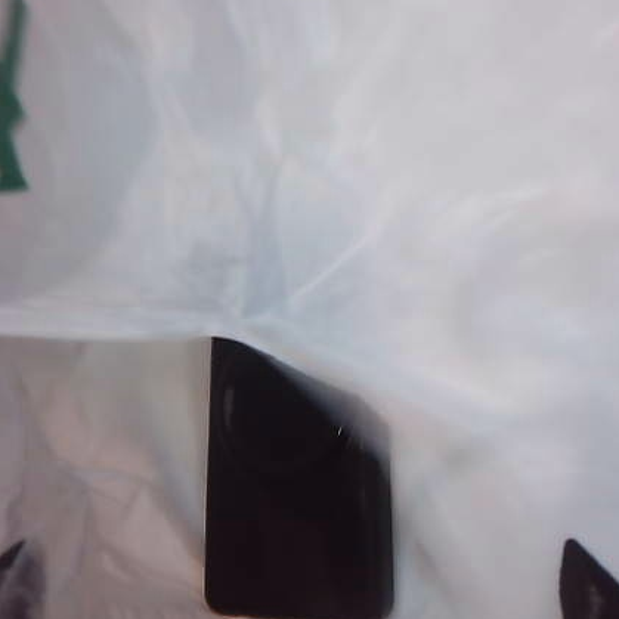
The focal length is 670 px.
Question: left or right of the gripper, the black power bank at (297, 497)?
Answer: I'd say left.

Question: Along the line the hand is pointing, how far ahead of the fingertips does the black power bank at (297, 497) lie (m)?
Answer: Close to 0.099 metres.

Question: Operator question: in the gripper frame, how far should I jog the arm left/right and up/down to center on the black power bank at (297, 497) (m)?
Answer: You'd move 0.015 metres left and 0.100 metres down.

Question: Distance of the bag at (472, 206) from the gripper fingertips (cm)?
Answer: Looks like 16.2 centimetres.

